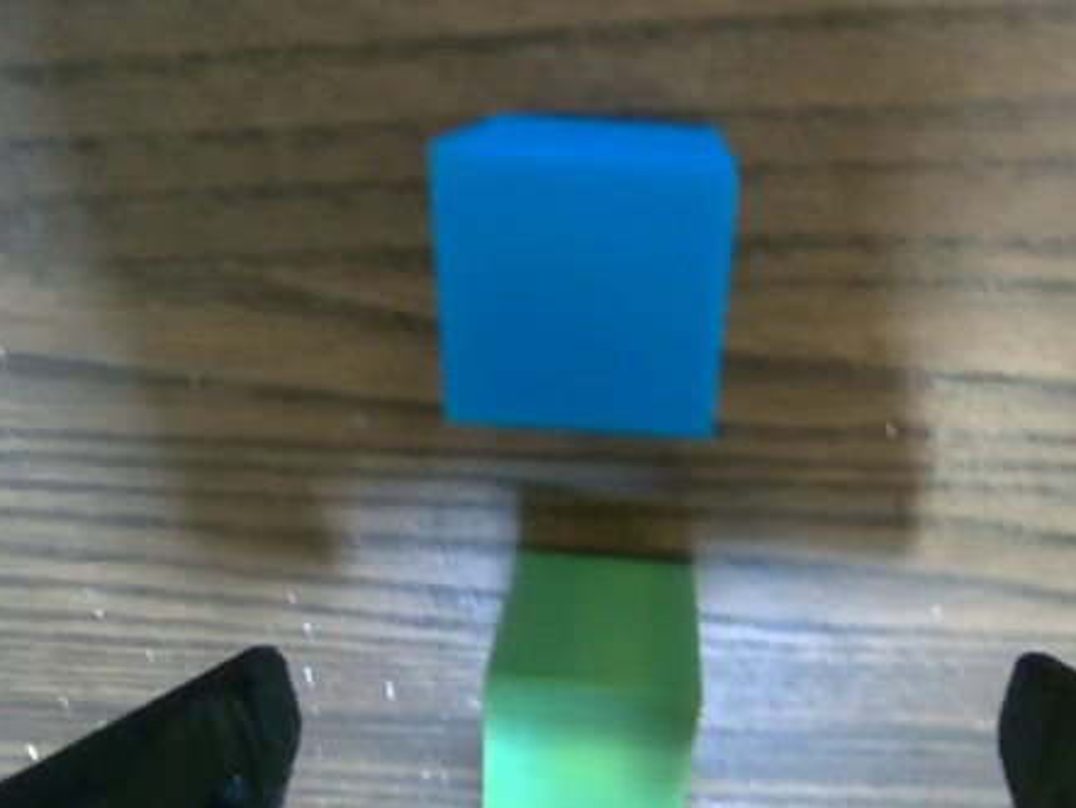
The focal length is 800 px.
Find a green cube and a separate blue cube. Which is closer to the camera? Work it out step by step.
Green cube: at (595, 658), depth: about 9.6 cm
Separate blue cube: at (585, 205), depth: about 6.9 cm
Comparison: 6.9 < 9.6
Closer: separate blue cube
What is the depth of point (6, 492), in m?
0.112
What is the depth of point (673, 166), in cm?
6.7
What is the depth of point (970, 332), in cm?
10.0
